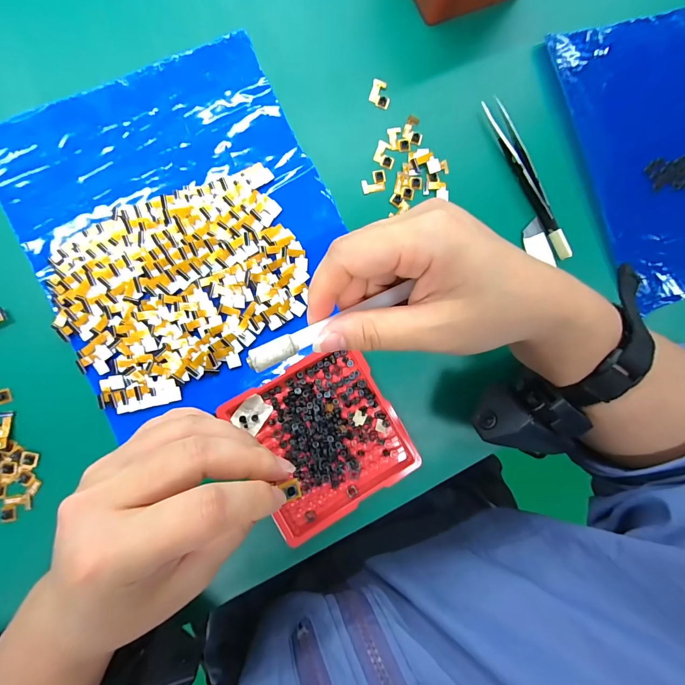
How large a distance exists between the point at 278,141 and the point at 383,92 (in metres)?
0.085

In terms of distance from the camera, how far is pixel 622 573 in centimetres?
19.1

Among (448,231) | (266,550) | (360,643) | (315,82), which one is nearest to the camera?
(448,231)

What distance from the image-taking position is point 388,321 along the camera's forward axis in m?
0.150

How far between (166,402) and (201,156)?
167 mm

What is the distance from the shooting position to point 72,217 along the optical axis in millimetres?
233

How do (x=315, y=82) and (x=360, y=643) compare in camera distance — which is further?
(x=315, y=82)

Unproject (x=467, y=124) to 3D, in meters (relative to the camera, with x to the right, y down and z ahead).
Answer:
(0.092, -0.160, 0.257)

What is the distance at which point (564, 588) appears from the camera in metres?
0.204

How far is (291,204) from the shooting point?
0.797ft

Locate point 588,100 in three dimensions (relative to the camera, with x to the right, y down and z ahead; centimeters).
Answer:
(18.7, -18.4, 26.5)

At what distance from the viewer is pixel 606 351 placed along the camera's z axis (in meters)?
0.178

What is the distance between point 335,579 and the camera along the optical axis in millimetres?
271

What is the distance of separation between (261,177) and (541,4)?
0.888 feet

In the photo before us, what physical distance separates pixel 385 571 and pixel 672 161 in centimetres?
38.3

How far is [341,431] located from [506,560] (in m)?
0.145

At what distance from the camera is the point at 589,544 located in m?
0.213

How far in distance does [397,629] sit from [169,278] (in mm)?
254

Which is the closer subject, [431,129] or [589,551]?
[589,551]

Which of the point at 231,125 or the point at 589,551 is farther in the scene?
the point at 231,125

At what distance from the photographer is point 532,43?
27.5 cm

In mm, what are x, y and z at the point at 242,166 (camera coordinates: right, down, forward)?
(-68, -120, 239)

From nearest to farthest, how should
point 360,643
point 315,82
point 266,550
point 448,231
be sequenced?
1. point 448,231
2. point 360,643
3. point 266,550
4. point 315,82
